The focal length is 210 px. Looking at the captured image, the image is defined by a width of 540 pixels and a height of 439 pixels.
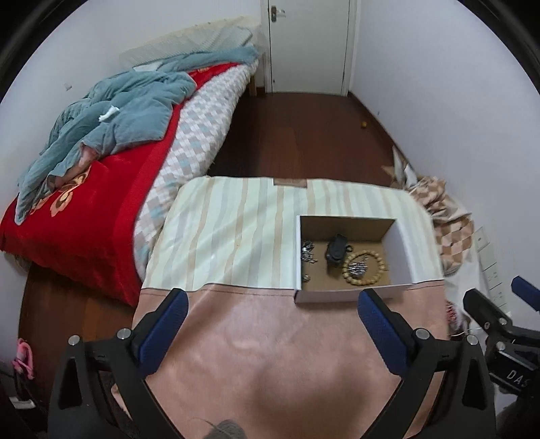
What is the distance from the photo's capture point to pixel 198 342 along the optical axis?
26.8cm

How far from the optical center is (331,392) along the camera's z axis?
0.222 meters

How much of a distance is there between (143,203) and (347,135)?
57.65 inches

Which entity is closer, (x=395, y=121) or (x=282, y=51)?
(x=395, y=121)

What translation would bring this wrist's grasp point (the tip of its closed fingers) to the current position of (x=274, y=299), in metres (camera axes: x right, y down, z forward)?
(0.005, 0.075, 0.181)

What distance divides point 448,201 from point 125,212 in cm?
112.5

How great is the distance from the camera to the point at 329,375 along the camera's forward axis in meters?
0.239

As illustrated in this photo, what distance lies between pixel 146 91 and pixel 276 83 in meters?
1.657

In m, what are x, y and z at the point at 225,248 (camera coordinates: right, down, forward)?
(-0.081, 0.033, 0.358)

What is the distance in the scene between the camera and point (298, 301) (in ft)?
0.966

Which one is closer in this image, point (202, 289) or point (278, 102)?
point (202, 289)

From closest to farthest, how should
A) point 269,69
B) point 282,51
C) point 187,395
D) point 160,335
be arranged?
point 160,335, point 187,395, point 282,51, point 269,69

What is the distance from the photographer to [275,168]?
1.165 metres

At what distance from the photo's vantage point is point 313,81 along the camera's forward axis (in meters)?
1.786

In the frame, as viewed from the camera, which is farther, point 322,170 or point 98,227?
point 322,170

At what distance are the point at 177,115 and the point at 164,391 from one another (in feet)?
2.540

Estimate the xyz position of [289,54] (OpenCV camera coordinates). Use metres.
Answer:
(0.180, -1.747, 1.526)

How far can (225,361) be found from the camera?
0.835 ft

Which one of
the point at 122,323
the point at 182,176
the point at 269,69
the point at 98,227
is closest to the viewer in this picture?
the point at 98,227

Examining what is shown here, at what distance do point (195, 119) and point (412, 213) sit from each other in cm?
71.4

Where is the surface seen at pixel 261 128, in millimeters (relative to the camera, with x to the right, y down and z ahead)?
(-76, -764, 1436)

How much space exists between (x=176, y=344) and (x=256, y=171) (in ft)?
3.375

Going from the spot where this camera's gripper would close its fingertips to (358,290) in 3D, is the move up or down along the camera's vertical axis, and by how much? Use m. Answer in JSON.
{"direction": "down", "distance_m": 0.045}

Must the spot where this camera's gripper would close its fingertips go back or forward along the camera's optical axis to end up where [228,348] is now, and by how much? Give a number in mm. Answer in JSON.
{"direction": "forward", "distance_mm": 136}

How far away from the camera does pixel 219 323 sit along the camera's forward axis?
0.942ft

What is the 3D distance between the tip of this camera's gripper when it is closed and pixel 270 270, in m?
0.208

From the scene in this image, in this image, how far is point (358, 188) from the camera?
0.438 metres
